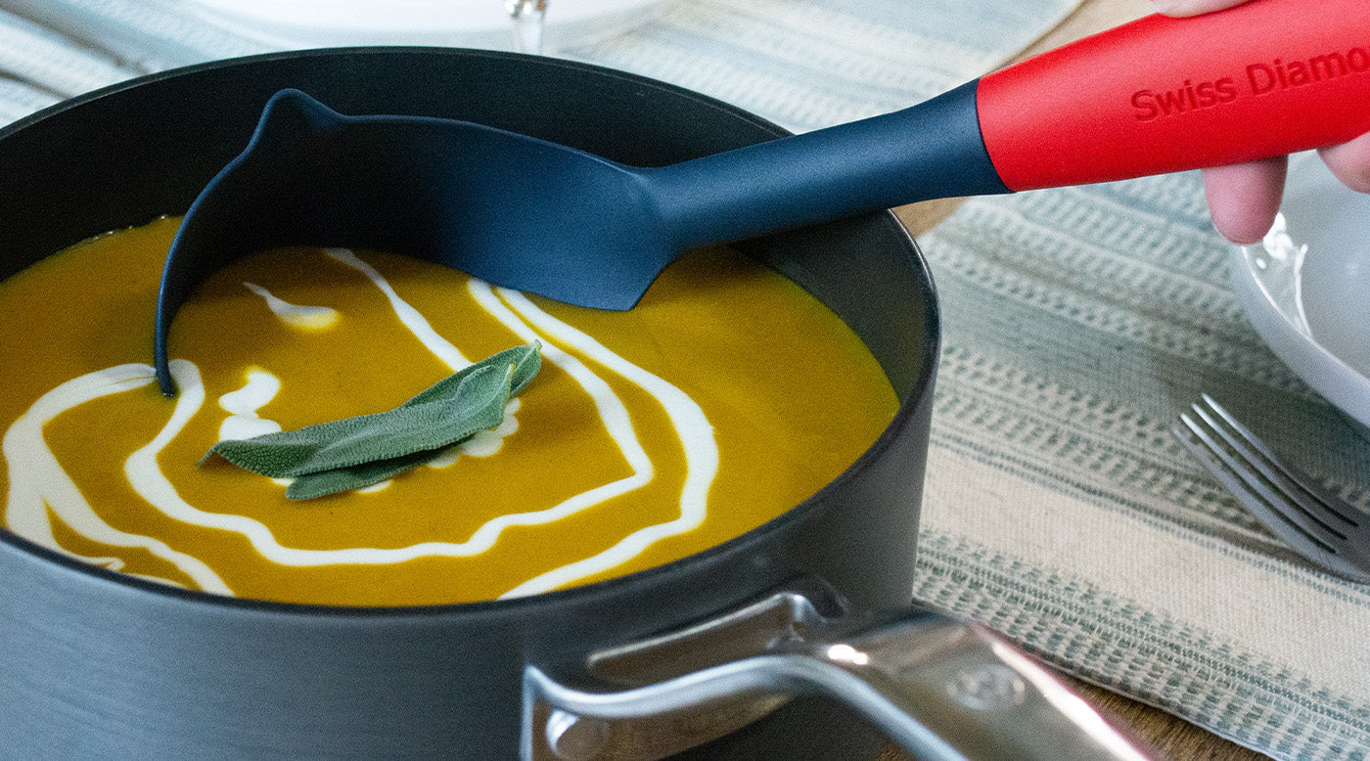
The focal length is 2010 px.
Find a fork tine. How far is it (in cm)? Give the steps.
Position in the image: (1253, 490)
Opposite edges: (1180, 419), (1325, 559)
Size in the image = sqrt((1325 - 1180)^2 + (559 - 419)^2) = 202 px
Actual size: about 4.2 cm
Distance from the camera = focal length * actual size / size in the image = 2010 * 4.2 / 202 = 41.8 cm
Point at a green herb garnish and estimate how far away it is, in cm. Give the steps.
Position in the image: (387, 430)
Opposite edges: (201, 463), (540, 364)
Size in the image = sqrt((540 - 201)^2 + (463 - 364)^2) = 353 px
Actual size: about 6.6 cm
Distance from the camera = focal length * actual size / size in the image = 2010 * 6.6 / 353 = 37.6 cm
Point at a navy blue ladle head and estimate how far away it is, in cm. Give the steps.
Position in the image: (531, 196)
Opposite edges: (182, 223), (997, 182)
Size in the image = sqrt((997 - 182)^2 + (223 - 182)^2) = 816 px
Actual size: about 17.0 cm
Distance from the camera = focal length * actual size / size in the image = 2010 * 17.0 / 816 = 41.9 cm
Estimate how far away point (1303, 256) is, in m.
0.47
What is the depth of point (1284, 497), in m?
0.42
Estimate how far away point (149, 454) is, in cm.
38.4
